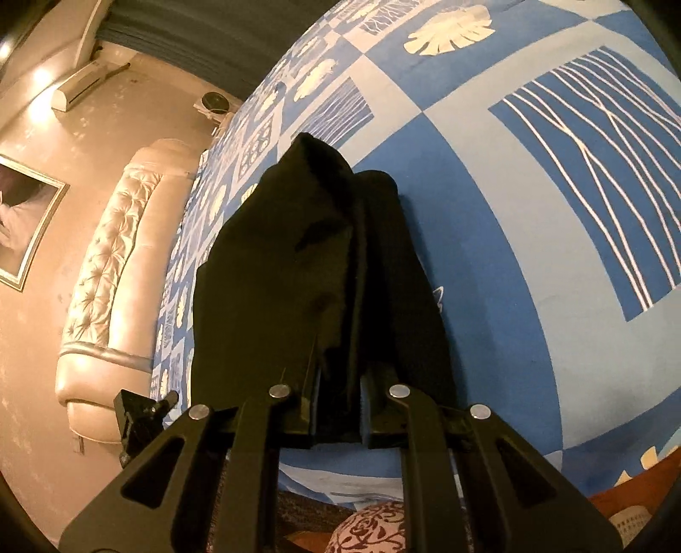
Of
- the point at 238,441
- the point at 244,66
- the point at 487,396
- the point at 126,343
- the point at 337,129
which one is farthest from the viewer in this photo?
the point at 244,66

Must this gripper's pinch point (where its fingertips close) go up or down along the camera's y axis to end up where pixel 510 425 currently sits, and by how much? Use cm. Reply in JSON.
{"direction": "down", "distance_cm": 3.2}

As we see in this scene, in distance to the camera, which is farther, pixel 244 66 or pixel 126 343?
pixel 244 66

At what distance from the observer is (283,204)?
0.14m

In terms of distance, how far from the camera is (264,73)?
6.917ft

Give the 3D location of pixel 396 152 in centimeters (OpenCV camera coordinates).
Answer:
(4.5, -9.7, 18.9)

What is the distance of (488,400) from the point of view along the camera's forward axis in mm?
99

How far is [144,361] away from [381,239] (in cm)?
127.6

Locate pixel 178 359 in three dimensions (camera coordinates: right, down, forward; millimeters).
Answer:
(-442, 230, 586)

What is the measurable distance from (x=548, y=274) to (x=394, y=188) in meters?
0.11

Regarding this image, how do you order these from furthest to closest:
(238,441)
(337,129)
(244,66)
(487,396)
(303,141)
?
1. (244,66)
2. (337,129)
3. (303,141)
4. (487,396)
5. (238,441)

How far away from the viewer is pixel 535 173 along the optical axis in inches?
4.10

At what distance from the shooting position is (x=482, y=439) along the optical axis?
5.3cm

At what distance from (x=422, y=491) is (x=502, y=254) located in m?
0.11

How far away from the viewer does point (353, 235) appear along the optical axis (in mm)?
124

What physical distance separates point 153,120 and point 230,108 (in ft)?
2.71

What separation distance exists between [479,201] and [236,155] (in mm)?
769

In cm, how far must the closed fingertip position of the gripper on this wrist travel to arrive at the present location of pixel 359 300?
3.3

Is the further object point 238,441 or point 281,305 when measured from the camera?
point 281,305

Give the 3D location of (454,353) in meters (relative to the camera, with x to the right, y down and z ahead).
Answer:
(0.058, 0.040, 0.120)

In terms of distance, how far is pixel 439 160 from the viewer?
0.514 ft

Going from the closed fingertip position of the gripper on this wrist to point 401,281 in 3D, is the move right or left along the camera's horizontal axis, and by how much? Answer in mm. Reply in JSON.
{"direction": "right", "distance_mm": 28}

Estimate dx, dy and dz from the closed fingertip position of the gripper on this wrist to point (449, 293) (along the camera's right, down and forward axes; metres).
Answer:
(0.057, -0.027, 0.002)

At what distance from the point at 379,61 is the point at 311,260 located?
307 millimetres

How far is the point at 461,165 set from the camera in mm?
143

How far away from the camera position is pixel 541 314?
92 millimetres

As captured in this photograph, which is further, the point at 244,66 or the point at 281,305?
the point at 244,66
